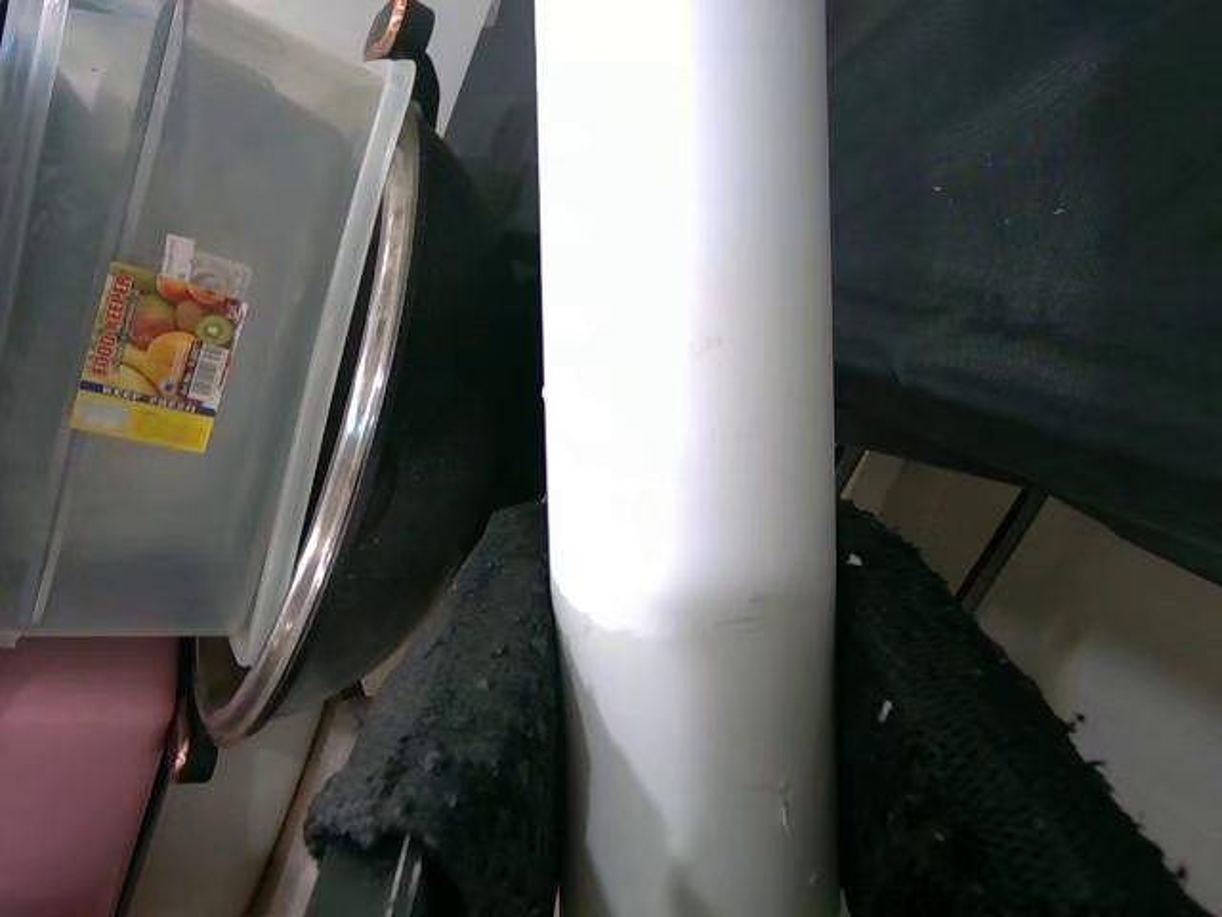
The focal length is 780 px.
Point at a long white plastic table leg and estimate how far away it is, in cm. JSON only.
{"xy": [680, 106], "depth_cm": 6.6}
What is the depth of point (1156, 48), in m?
0.147
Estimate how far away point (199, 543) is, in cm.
40.1
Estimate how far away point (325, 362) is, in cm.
37.6
